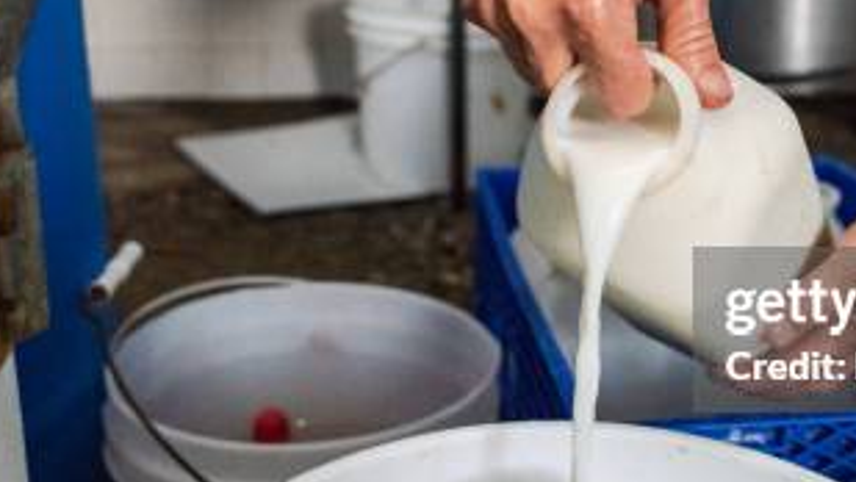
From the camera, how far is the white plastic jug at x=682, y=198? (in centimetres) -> 77.1 cm
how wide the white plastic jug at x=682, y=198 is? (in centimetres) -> 15.4 cm
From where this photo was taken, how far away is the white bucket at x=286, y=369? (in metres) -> 1.155 m
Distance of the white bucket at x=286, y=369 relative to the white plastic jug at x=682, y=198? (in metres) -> 0.490 m
